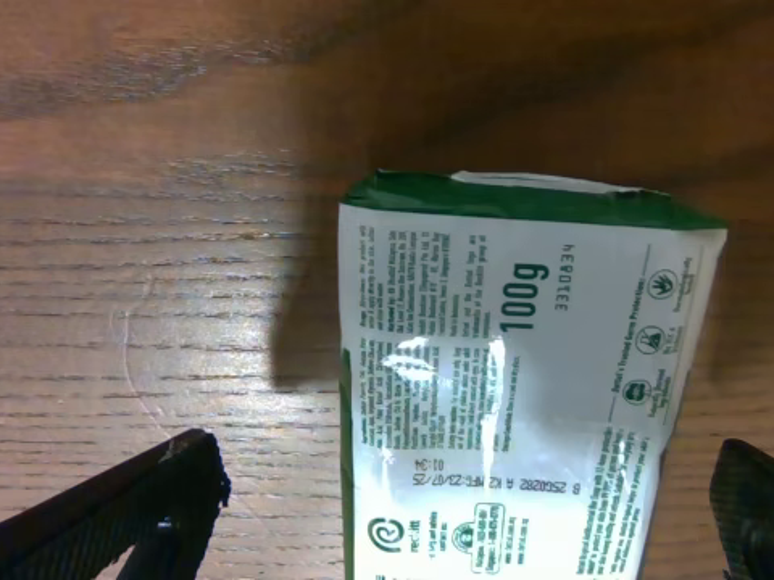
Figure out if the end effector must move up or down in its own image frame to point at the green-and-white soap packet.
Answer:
Up.
